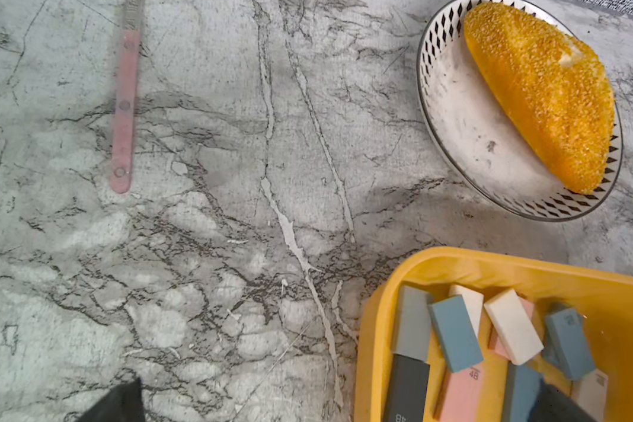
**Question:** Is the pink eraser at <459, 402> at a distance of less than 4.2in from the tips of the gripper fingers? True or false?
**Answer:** false

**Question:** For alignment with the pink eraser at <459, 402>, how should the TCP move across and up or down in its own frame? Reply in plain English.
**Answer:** In the gripper's frame, pointing the fingers straight at the pink eraser at <459, 402> calls for a shift of 3.5in right and 6.2in down.

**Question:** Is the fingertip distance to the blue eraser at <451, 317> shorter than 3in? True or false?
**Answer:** false

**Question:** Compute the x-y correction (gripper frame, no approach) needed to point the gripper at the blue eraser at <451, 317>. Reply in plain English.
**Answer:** The in-plane displacement from the gripper axis to the blue eraser at <451, 317> amounts to 3.3in right and 4.5in down.

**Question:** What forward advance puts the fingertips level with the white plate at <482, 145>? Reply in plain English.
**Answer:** 10.0in ahead.

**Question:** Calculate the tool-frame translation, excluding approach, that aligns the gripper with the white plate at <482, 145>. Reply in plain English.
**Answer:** In the gripper's frame, pointing the fingers straight at the white plate at <482, 145> calls for a shift of 5.3in right and 1.7in down.

